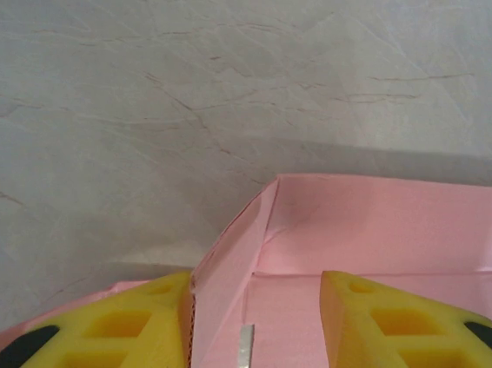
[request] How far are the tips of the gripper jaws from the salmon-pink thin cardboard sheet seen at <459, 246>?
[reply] 0.093 m
